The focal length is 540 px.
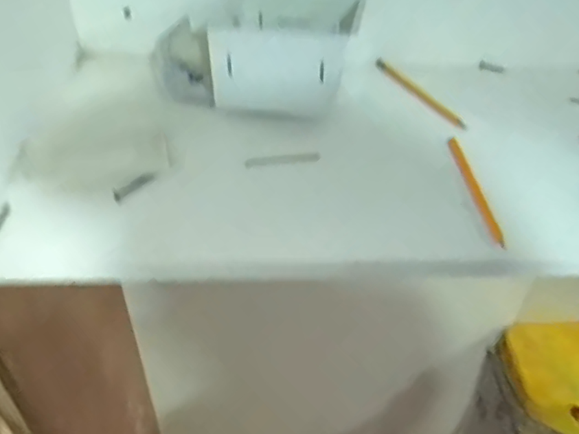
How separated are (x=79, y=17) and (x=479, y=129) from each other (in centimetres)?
50.3

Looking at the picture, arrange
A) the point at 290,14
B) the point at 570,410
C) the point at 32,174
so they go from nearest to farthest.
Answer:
the point at 32,174 → the point at 290,14 → the point at 570,410

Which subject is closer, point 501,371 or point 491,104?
point 491,104

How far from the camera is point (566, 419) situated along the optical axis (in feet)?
2.871

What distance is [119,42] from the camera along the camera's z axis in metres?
0.628

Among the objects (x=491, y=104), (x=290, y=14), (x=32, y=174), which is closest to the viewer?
(x=32, y=174)

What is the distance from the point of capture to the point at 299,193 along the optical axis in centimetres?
62.7

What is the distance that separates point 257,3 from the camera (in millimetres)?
599

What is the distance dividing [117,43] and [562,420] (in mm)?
881

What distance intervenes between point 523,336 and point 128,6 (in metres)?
0.839

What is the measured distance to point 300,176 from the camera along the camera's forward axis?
0.610 metres

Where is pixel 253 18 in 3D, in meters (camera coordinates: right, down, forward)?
(-0.039, -0.220, 0.605)

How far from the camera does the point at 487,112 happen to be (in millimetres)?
686

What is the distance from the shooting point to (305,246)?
672 mm

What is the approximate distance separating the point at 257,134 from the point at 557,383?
0.675 metres

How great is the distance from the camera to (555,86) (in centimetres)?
61.1

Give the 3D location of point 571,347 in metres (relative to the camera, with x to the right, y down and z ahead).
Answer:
(0.525, 0.243, 0.982)

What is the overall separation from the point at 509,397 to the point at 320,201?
61.0cm

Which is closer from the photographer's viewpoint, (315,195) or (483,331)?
(315,195)

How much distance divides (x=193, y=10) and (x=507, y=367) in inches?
31.46

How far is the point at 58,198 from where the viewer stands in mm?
444

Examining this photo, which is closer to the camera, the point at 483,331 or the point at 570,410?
the point at 570,410

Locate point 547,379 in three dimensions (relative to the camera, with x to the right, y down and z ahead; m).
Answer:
(0.441, 0.277, 0.905)
